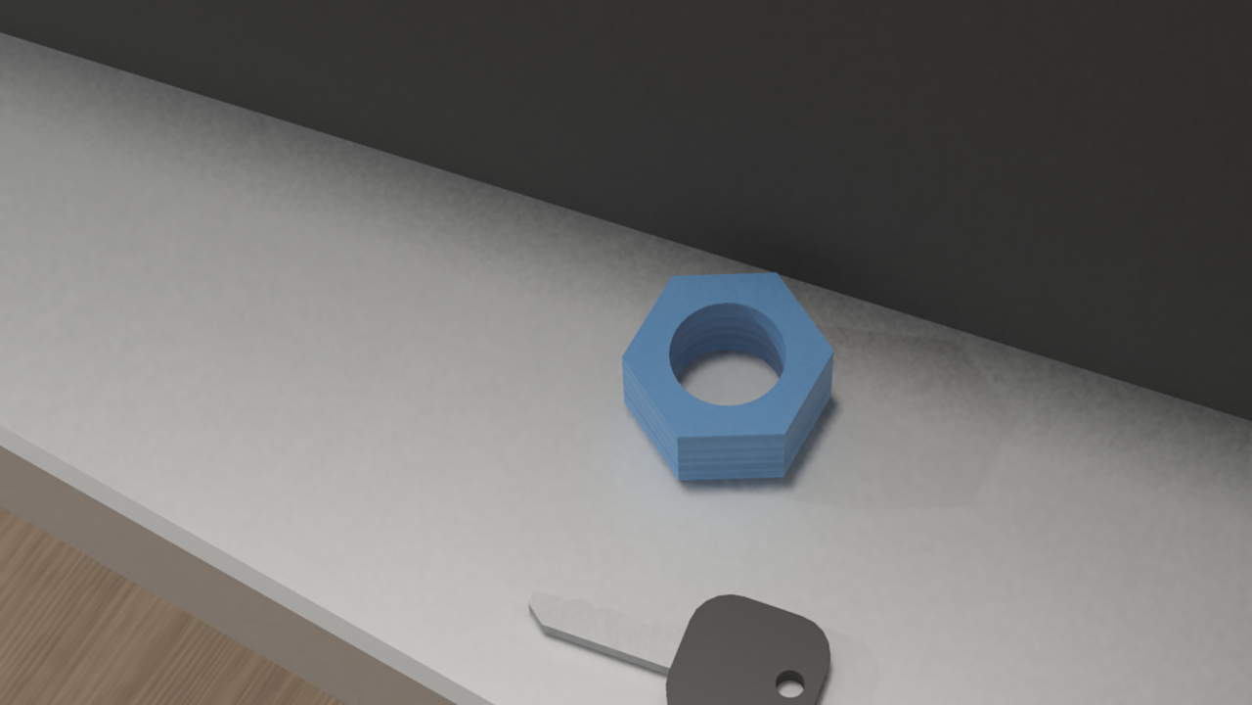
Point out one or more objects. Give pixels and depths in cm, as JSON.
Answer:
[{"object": "nut", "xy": [720, 325], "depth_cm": 46.9}]

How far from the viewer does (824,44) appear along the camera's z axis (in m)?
0.43

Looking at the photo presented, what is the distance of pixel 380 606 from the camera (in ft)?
1.50

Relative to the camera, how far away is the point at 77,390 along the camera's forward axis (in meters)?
0.47

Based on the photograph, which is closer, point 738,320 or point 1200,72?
point 1200,72

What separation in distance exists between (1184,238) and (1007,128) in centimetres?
2.9

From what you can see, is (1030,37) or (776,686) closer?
(1030,37)

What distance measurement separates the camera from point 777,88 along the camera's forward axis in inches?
17.27

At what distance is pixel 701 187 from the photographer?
0.47m

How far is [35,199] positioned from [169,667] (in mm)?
990

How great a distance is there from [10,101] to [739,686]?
14.7cm

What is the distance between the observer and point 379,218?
487 millimetres

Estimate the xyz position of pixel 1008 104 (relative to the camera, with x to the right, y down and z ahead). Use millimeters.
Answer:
(49, -32, 422)

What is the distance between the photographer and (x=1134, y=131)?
0.42 meters

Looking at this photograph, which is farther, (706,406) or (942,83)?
(706,406)

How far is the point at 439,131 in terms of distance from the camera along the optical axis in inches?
18.96

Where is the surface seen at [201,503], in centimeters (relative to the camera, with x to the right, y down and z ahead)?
(-6.0, 2.1, 46.5)

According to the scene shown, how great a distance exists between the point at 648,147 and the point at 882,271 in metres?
0.04
